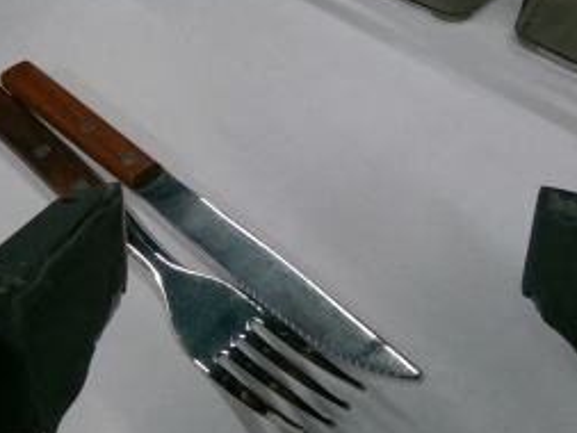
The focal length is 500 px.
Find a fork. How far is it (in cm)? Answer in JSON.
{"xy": [224, 324], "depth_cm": 14.3}
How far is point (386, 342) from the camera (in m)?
0.14
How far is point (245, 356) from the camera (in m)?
0.14
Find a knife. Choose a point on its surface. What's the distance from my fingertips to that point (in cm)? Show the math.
Where the fingertips would meet: at (314, 199), depth ≈ 11.2 cm
Knife: at (277, 286), depth ≈ 14.9 cm
Forward = object depth - fingertip depth = 14.9 - 11.2 = 3.7 cm
Right of the fingertips ≈ -0.8 cm
Down from the fingertips ≈ 2.8 cm
Distance = √(forward² + right² + down²) = √(3.7² + (-0.8)² + 2.8²) = 4.7 cm
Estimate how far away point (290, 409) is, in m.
0.13
